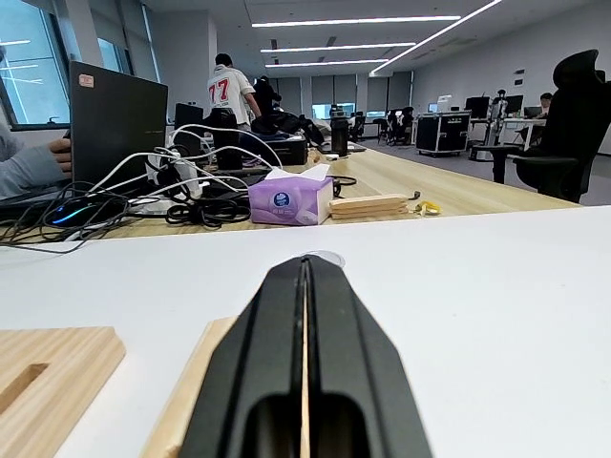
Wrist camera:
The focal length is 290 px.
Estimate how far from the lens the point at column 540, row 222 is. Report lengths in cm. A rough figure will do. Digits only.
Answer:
41
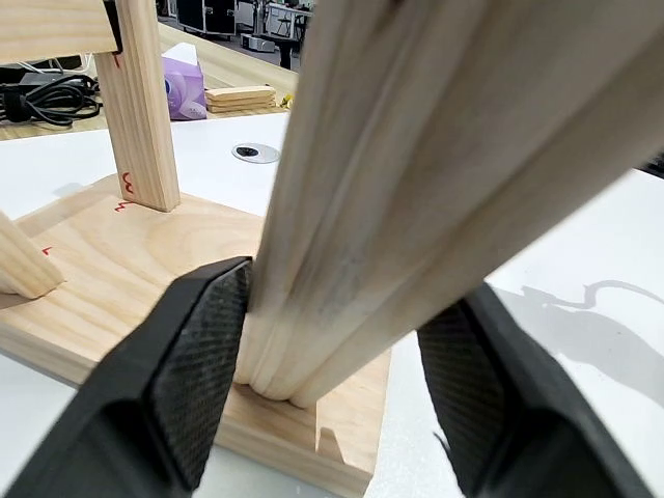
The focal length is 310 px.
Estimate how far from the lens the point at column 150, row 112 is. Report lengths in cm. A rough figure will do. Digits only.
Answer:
20
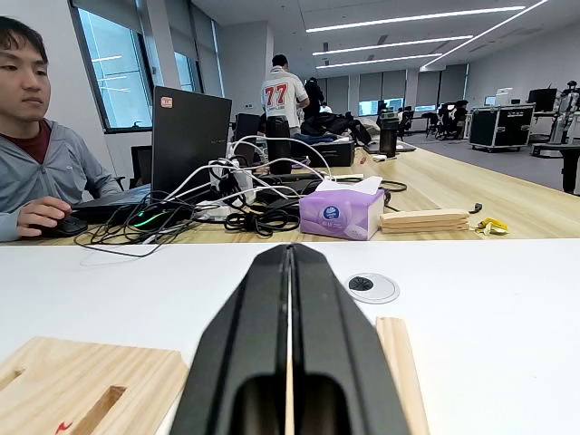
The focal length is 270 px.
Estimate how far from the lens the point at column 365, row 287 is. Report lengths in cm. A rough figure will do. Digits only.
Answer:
30
